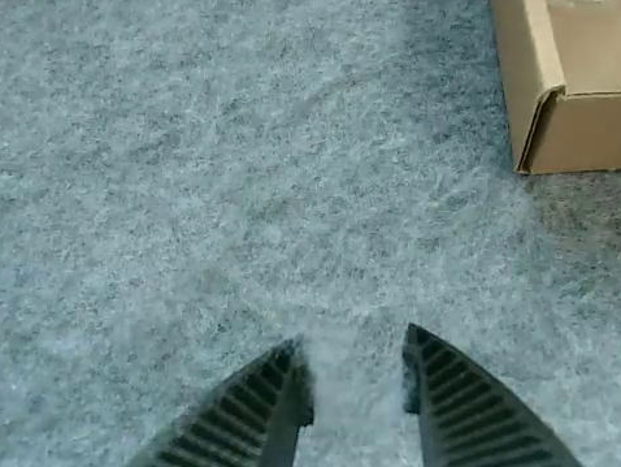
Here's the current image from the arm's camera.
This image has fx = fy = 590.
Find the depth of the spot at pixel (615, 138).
154mm.
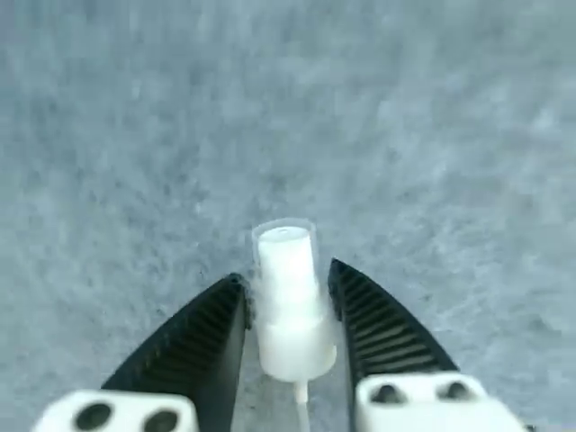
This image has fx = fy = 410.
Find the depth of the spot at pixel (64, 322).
171mm.
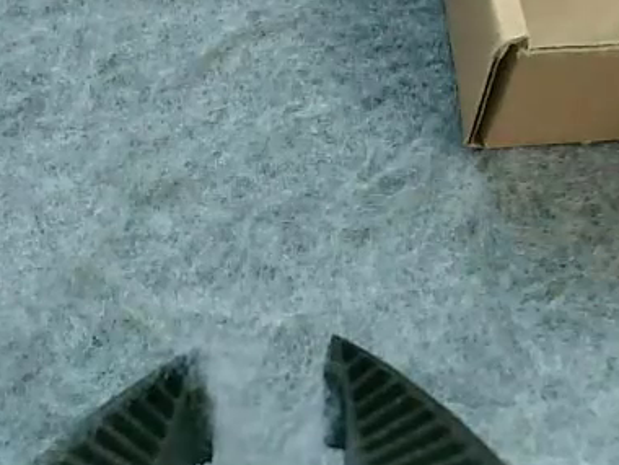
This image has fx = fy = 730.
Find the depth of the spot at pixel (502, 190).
178mm.
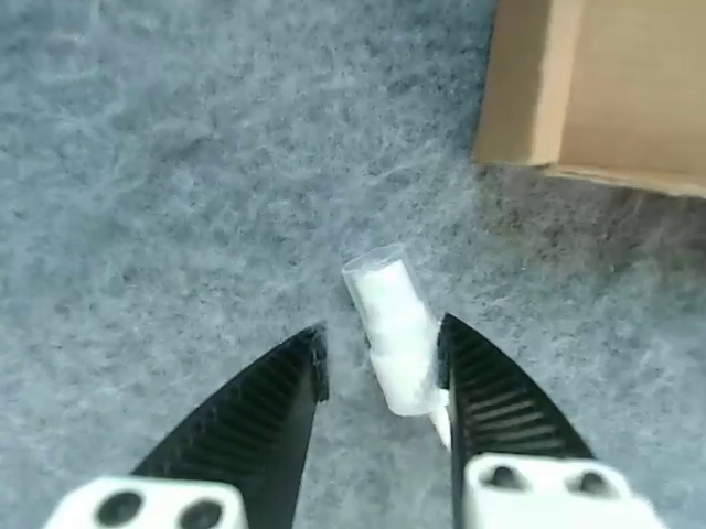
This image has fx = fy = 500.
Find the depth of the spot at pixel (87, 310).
140mm.
